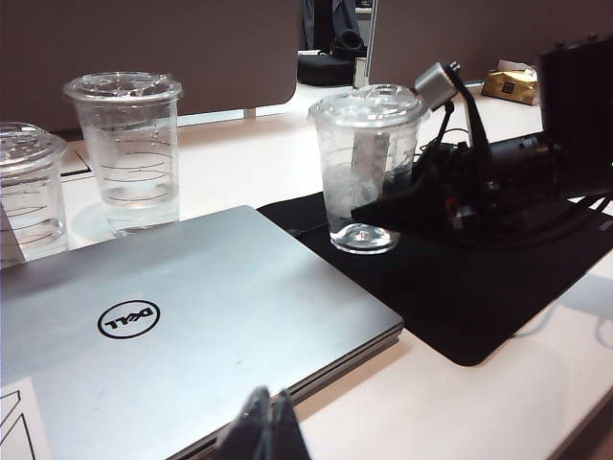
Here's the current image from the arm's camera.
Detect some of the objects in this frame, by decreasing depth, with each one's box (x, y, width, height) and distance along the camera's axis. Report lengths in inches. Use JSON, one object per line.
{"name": "gold tissue box", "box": [482, 69, 55, 35], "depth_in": 41.8}
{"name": "black mouse pad", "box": [259, 193, 354, 173], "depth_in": 14.6}
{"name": "silver laptop", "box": [0, 207, 402, 253], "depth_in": 11.3}

